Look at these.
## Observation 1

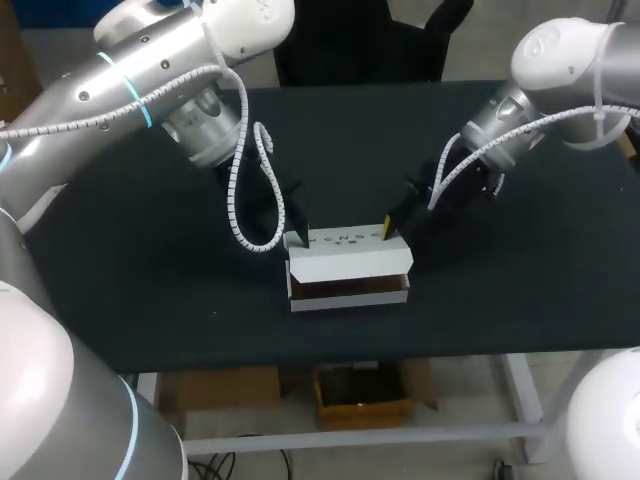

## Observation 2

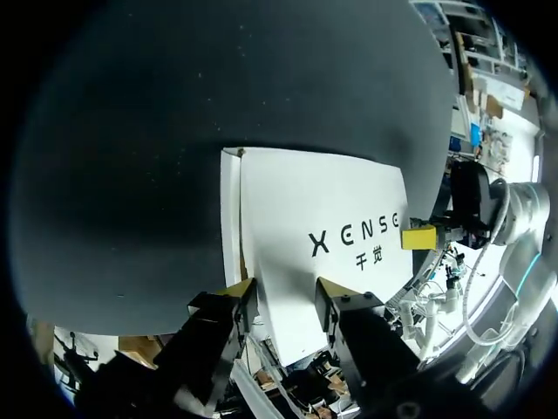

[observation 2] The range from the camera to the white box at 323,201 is 12.8 cm.
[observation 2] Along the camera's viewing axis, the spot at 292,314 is 11.2 cm out.
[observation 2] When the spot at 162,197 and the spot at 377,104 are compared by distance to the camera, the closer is the spot at 162,197.
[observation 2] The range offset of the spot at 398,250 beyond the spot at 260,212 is 8.9 cm.
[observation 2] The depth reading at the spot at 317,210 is 12.5 cm.
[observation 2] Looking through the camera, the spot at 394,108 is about 20.1 cm away.
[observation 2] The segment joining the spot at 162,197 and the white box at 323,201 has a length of 12.0 cm.
